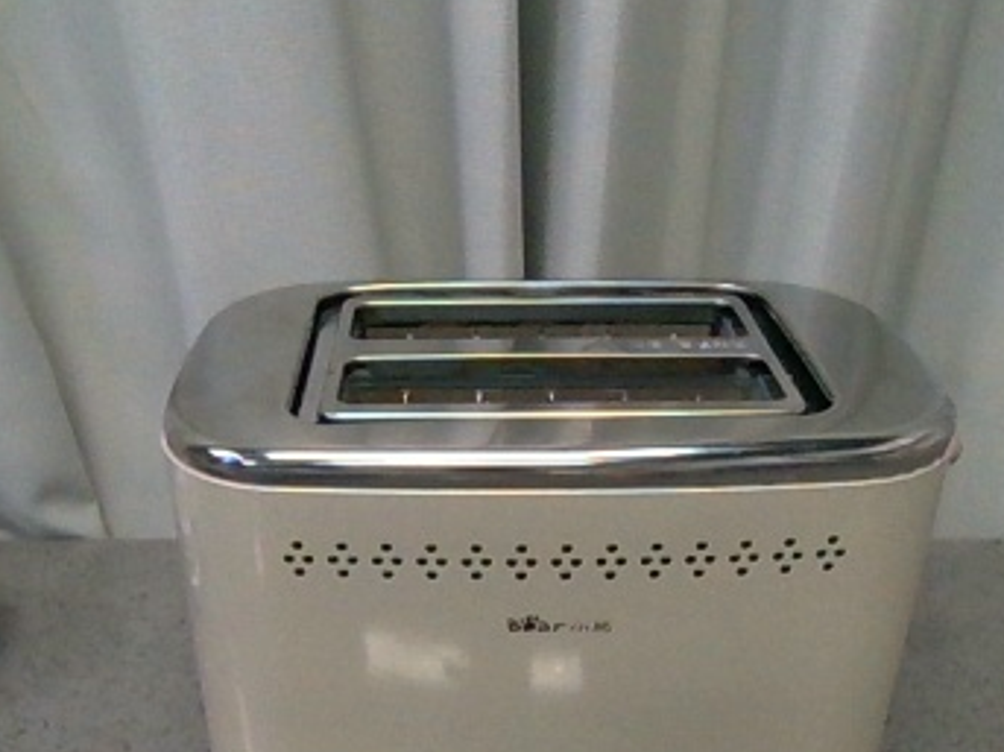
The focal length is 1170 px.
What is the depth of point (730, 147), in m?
0.591
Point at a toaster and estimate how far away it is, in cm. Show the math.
Pixel: (560, 586)
Endpoints: (185, 576), (920, 576)
Size in the image = 920 − 185 = 735 px
Physical size ≈ 23.5 cm
Depth = focal length × physical size / size in the image = 1170 × 23.5 / 735 = 37.4 cm
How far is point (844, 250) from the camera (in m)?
0.566
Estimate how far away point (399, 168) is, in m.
0.562
